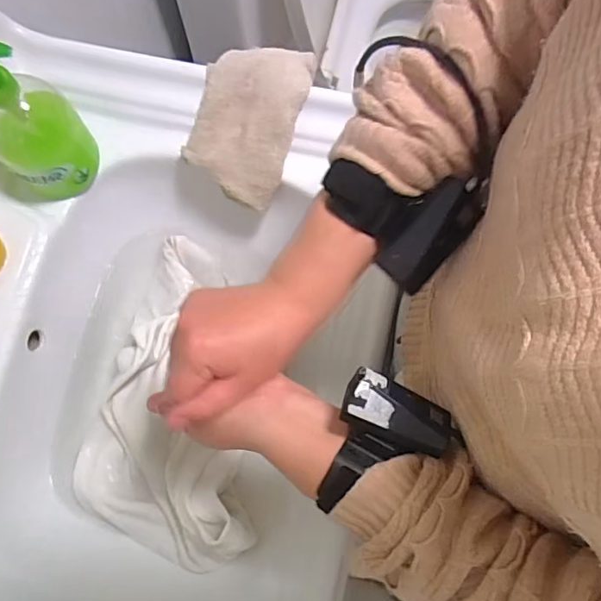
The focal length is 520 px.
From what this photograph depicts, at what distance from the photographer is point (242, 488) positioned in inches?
21.73

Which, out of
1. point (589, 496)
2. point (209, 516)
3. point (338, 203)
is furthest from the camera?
point (209, 516)

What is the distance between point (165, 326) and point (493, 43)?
1.373ft

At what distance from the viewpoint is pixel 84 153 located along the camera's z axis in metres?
0.542

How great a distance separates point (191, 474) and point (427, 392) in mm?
258

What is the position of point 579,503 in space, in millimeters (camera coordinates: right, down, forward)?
(109, 79, 192)

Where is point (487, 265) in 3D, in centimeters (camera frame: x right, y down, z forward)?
(9.9, -1.8, 27.6)

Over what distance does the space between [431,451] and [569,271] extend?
0.154 metres

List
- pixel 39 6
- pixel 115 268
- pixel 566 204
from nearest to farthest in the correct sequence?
pixel 566 204 < pixel 115 268 < pixel 39 6

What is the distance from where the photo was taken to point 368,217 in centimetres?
33.6

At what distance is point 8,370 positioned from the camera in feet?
1.694

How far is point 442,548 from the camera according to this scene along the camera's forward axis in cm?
27.7

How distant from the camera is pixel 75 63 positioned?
0.576 m

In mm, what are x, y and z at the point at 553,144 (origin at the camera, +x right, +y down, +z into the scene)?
(100, -61, 210)

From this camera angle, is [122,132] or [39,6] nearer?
[122,132]

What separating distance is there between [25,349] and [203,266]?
0.687 feet

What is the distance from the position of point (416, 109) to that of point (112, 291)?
0.443 meters

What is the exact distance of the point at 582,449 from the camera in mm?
186

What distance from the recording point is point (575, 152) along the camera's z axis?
0.201 m

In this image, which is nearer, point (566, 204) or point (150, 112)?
point (566, 204)

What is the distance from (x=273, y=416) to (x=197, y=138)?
331mm

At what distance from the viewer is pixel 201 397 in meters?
0.336

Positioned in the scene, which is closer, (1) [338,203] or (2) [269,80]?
(1) [338,203]
